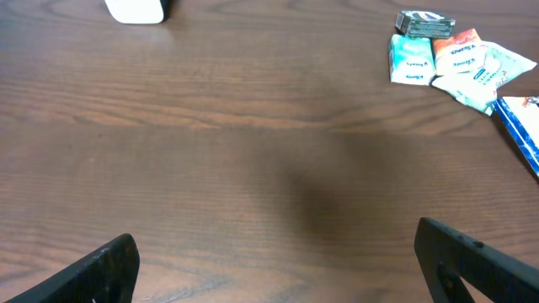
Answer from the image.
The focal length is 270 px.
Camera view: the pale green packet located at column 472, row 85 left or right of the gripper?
right
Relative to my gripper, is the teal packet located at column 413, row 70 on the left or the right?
right
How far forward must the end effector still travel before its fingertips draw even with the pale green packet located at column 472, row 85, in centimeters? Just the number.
28
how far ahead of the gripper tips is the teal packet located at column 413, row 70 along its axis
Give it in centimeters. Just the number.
31
